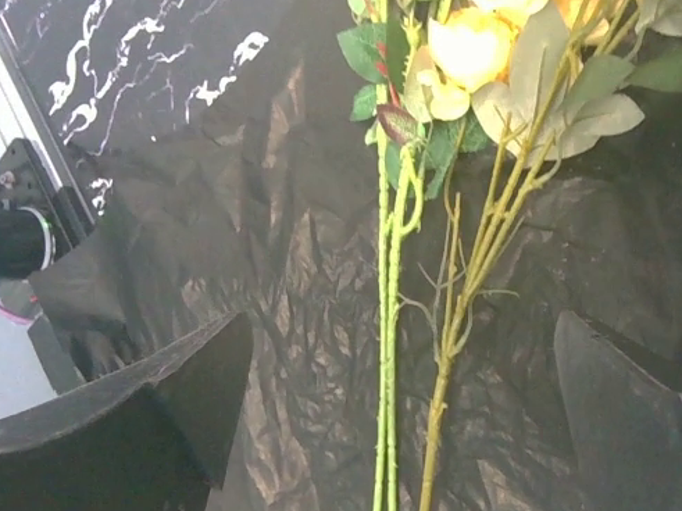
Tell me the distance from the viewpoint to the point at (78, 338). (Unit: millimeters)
544
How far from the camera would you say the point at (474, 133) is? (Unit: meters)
0.313
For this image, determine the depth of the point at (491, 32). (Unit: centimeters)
27.1
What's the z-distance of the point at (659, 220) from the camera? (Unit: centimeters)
26.7
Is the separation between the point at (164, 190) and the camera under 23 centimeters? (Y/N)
N
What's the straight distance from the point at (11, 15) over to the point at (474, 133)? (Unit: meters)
0.487
